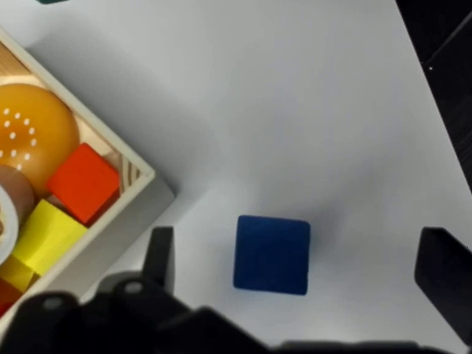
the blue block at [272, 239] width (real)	29 millimetres.
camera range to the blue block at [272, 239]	179 millimetres.
